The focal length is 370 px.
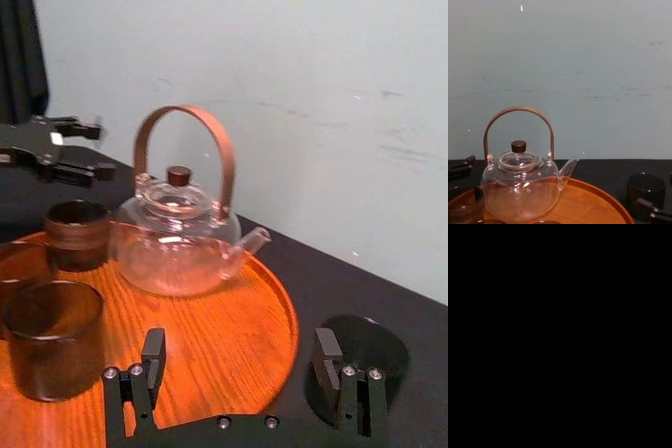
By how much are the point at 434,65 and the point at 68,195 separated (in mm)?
555

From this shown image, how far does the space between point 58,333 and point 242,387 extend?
16.2 centimetres

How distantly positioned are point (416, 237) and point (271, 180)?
0.223 m

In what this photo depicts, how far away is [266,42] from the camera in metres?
0.528

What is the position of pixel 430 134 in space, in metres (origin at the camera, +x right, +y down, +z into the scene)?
(0.235, -0.101, 0.414)

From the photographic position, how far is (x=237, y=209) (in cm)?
63.8

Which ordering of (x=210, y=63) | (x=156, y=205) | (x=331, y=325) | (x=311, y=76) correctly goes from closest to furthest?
1. (x=331, y=325)
2. (x=156, y=205)
3. (x=311, y=76)
4. (x=210, y=63)

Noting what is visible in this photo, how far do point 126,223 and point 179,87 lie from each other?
0.371 metres

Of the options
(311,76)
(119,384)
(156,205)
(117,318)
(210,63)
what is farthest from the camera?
(210,63)

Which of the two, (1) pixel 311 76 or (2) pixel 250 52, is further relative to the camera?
(2) pixel 250 52

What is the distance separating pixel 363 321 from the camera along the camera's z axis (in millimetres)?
299

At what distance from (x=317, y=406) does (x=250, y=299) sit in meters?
0.142

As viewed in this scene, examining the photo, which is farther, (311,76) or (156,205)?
(311,76)

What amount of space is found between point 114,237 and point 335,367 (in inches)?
11.75

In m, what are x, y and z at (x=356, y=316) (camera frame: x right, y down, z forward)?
(0.108, 0.076, 0.298)

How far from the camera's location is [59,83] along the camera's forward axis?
3.149ft

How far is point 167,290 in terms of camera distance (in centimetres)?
37.7

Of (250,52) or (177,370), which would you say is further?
(250,52)

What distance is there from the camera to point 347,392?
14.4cm

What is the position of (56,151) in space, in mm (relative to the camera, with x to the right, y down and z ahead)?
(-180, -78, 395)

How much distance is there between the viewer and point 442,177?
416 mm

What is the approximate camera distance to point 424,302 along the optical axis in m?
0.435

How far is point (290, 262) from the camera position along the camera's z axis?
1.608 ft
